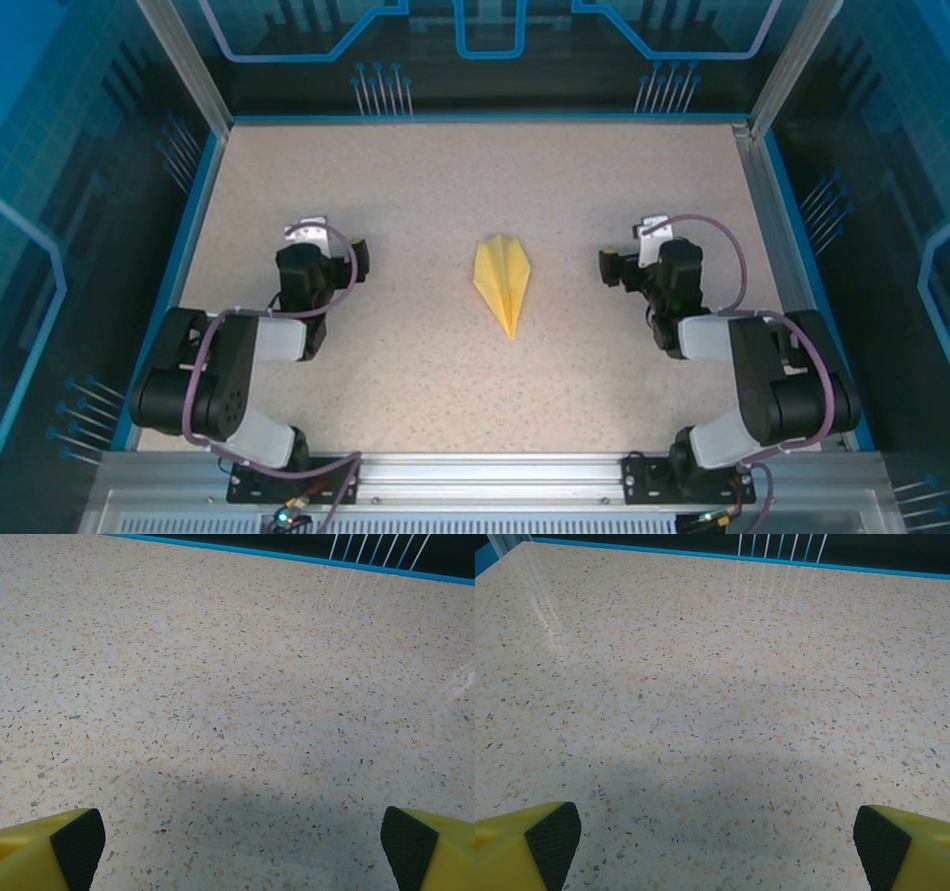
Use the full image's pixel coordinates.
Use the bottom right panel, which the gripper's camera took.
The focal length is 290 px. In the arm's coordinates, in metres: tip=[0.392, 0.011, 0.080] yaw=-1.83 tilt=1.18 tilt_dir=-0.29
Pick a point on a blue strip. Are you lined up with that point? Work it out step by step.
Blue strip: pixel (661, 550)
Going straight down, the gripper lands at: (707, 869)
Error right in the image: about -0.071 m
Error up in the image: about 0.386 m
Image right, in the arm's axes = (cos(yaw), sin(yaw)) = (cos(-1.83), sin(-1.83)) = (-0.256, -0.967)
Image up, in the arm's axes = (-sin(yaw), cos(yaw)) = (0.967, -0.256)
Move = error right * image right + error up * image up = -0.071 * (-0.256, -0.967) + 0.386 * (0.967, -0.256) = (0.391, -0.030) m
New position = tip + move = (0.392, 0.011) + (0.391, -0.030) = (0.783, -0.019) m
Distance to move = sqrt(0.391^2 + (-0.030)^2) = 0.392 m
Lined up (within 0.02 m)? 0.392 >= 0.02, so no
